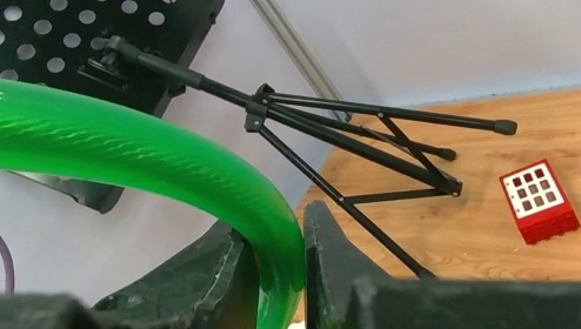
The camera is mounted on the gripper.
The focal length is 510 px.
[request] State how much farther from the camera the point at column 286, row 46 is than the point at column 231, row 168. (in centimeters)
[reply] 91.4
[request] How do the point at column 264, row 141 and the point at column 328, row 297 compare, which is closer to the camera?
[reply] point at column 328, row 297
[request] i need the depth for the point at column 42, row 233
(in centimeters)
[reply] 71.2
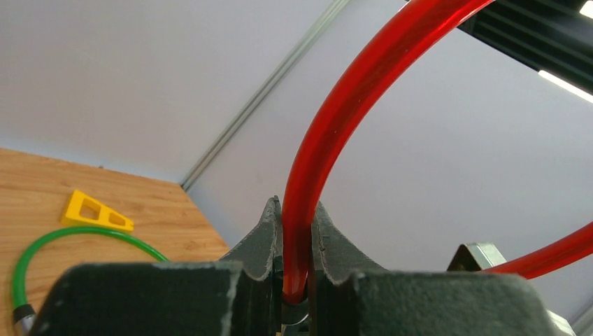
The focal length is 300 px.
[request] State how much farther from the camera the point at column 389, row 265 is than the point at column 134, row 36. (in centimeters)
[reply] 15.5
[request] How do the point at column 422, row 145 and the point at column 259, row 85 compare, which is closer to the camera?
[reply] point at column 422, row 145
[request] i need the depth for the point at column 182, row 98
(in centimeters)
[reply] 82.6
